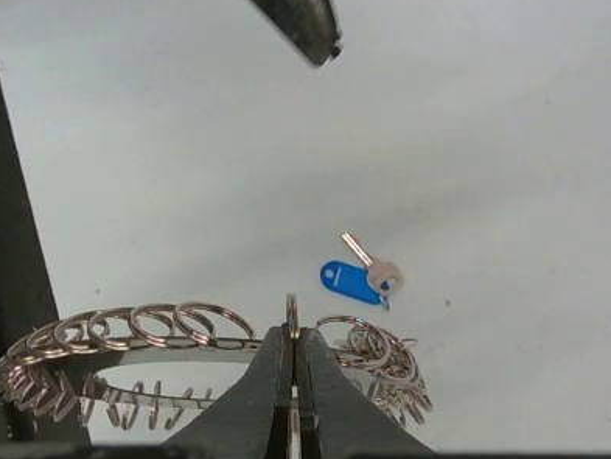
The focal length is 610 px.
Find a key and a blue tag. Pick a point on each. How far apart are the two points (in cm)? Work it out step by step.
Key: at (384, 277), depth ~ 41.7 cm
Blue tag: at (344, 280), depth ~ 41.1 cm
Gap in the image plane ~ 2.8 cm
Depth gap = 41.7 - 41.1 = 0.6 cm
Distance = sqrt(gap in the image plane**2 + depth gap**2) = sqrt(2.8**2 + 0.6**2) = 2.9 cm
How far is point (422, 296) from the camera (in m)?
0.418
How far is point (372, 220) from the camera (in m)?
0.432
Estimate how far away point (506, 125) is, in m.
0.474
